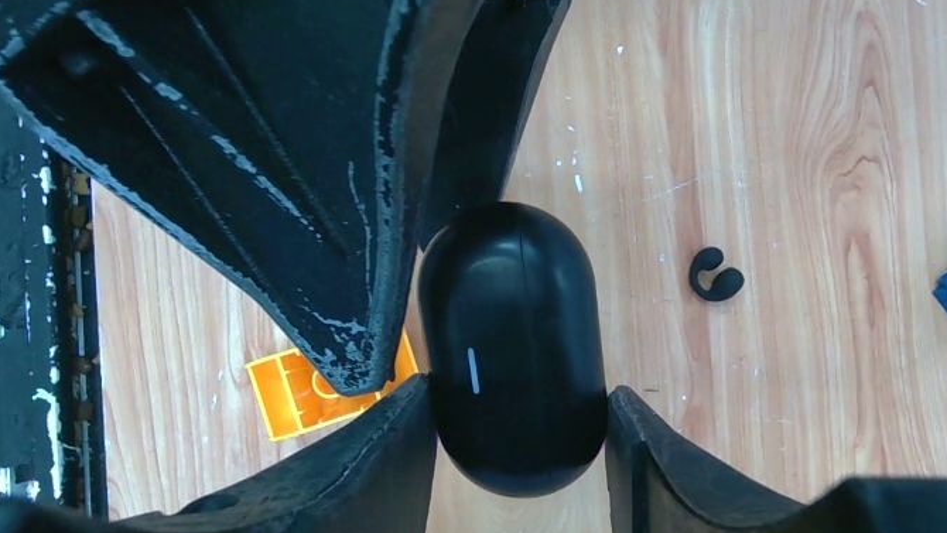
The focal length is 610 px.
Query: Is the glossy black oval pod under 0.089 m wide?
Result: yep
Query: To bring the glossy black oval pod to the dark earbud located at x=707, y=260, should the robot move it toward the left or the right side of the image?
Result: right
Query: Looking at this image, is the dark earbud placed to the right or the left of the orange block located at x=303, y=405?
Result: right
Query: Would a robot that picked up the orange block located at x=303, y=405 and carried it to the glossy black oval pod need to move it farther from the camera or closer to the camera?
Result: closer
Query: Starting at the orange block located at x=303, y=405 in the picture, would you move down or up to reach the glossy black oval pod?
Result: up
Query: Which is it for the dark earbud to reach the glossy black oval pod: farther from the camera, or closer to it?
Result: closer
